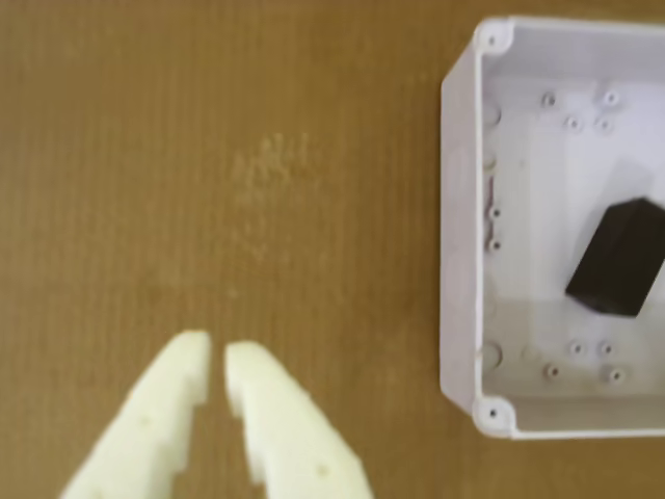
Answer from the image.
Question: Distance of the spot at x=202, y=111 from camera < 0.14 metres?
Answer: no

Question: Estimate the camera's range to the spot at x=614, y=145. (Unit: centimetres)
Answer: 27.4 centimetres

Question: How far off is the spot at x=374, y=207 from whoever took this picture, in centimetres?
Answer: 27.0 centimetres

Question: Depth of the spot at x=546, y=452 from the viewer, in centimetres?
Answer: 26.8 centimetres

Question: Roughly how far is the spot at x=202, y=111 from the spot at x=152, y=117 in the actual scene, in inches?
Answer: 0.6 inches

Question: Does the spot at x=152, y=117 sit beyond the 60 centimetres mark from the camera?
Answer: no

